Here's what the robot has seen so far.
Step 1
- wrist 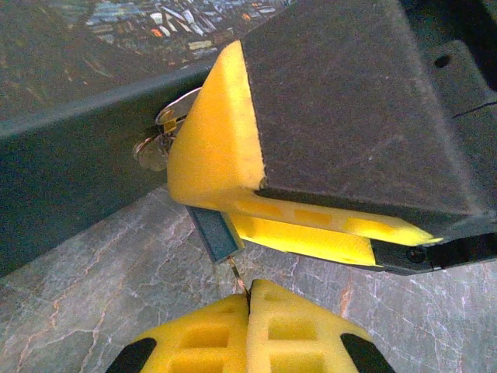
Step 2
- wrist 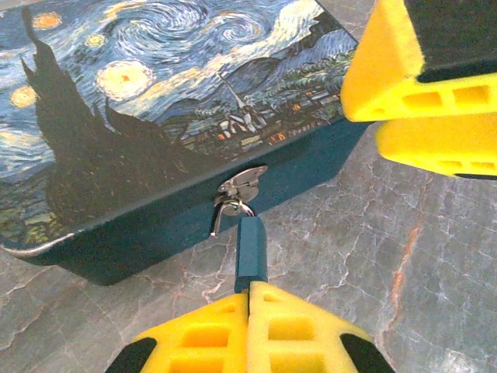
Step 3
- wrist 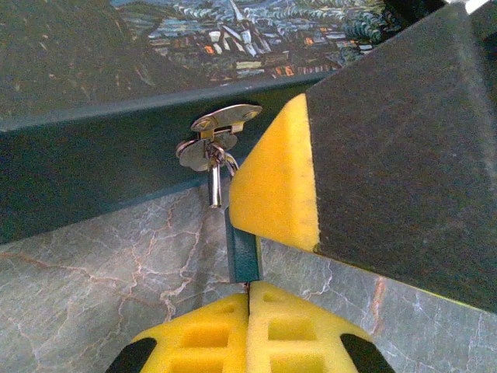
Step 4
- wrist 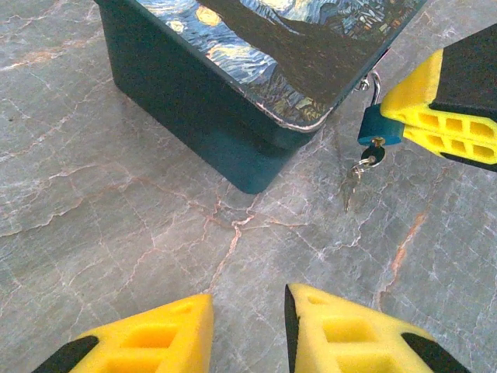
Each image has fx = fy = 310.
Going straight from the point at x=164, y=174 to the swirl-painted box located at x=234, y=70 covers 8.1 cm.
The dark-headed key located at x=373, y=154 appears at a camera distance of 18.0 cm.
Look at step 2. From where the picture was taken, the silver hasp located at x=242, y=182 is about 13.1 cm away.
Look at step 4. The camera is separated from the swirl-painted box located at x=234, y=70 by 12.3 cm.
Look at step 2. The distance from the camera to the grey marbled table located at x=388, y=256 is 18.0 cm.
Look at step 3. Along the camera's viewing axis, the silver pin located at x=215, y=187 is 11.0 cm out.
